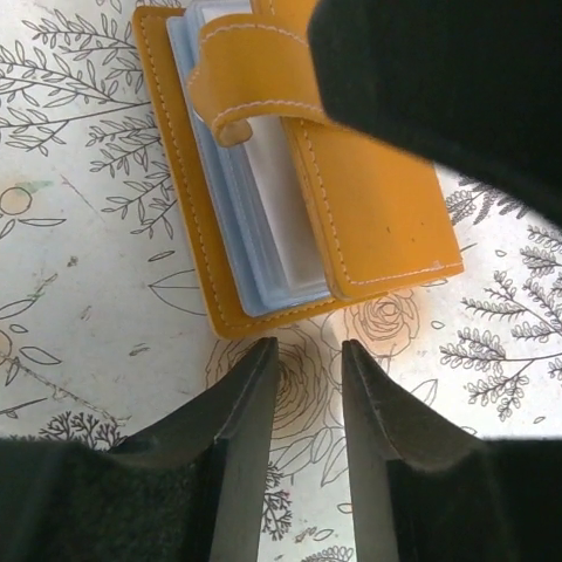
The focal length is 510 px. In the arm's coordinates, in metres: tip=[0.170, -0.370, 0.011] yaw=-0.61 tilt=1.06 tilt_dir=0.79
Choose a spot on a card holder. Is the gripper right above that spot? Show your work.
Card holder: pixel (375, 207)
Where the gripper would land: (310, 349)
Gap right in the image ≈ 0.009 m
Gap up in the image ≈ 0.036 m
Image right, in the arm's axes = (cos(yaw), sin(yaw)) = (cos(-0.61), sin(-0.61)) = (0.820, -0.573)
Image up, in the arm's axes = (-sin(yaw), cos(yaw)) = (0.573, 0.820)
Move = gap right · image right + gap up · image up = 0.009 · (0.820, -0.573) + 0.036 · (0.573, 0.820) = (0.028, 0.024) m
Goal = tip + move = (0.170, -0.370) + (0.028, 0.024) = (0.198, -0.346) m
Length of the move = √(0.028² + 0.024²) = 0.037 m
Lined up (within 0.02 m)? 0.037 ≥ 0.02, so no
